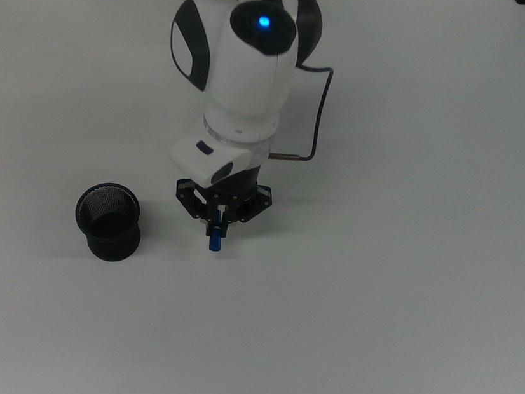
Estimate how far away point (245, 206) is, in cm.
80.4
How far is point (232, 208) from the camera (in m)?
0.769
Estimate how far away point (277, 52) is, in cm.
55.2
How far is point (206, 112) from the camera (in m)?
0.650
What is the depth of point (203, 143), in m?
0.647
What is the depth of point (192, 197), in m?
0.779
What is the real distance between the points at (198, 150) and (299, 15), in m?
0.193
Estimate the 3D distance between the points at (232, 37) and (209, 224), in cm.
32.5
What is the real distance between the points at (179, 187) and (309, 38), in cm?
25.2
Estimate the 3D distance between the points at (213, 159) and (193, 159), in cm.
2.3
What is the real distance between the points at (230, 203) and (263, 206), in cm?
4.8
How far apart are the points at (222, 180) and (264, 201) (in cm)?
9.3
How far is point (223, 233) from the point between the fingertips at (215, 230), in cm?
1.9
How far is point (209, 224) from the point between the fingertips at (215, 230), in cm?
3.2
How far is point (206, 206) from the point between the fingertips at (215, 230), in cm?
5.5
